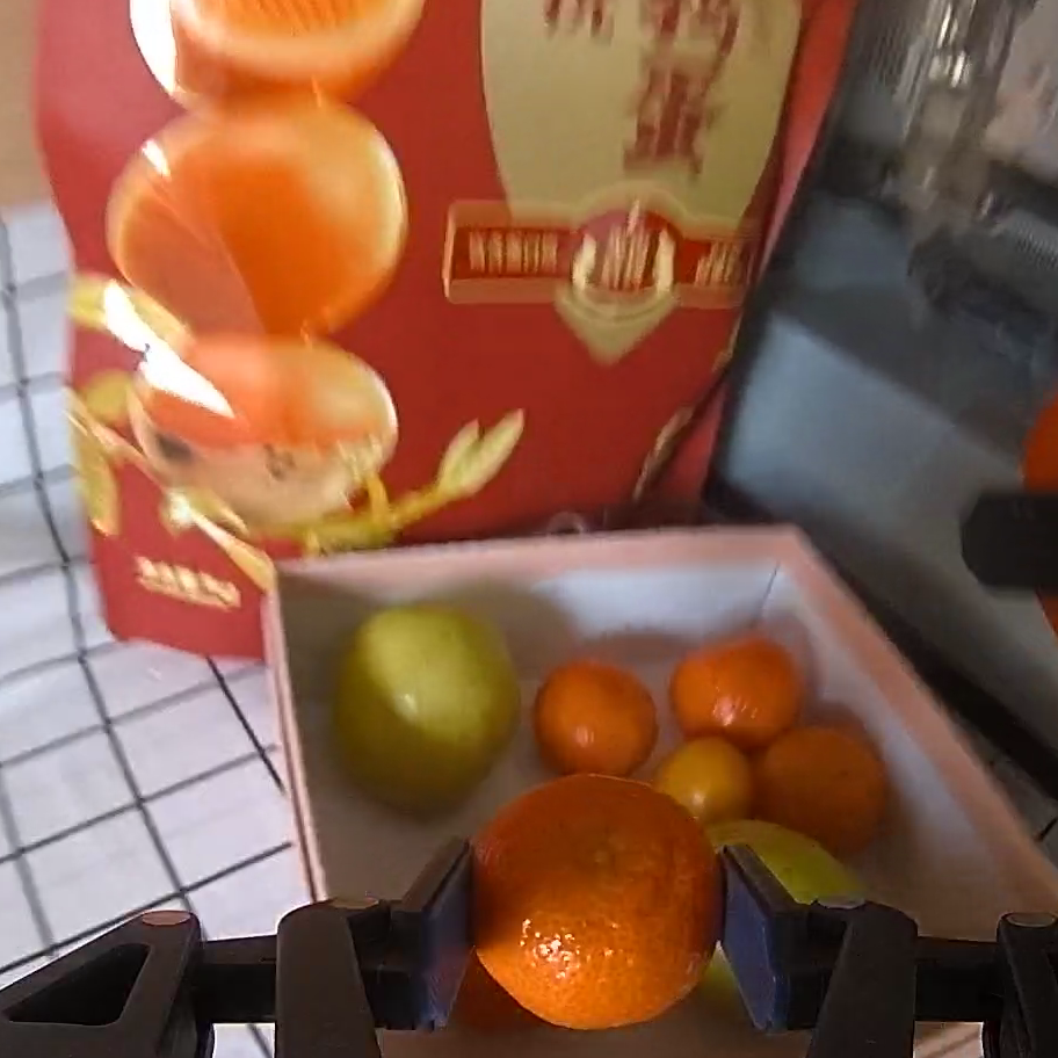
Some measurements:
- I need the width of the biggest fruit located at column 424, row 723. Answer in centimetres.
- Around 5.6 cm, I'd say.
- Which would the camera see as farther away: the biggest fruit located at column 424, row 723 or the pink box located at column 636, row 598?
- The pink box sits farther back.
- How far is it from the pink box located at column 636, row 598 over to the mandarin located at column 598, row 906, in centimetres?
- Best guess: 20.2 cm.
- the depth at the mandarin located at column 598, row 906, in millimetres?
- Close to 123 mm.
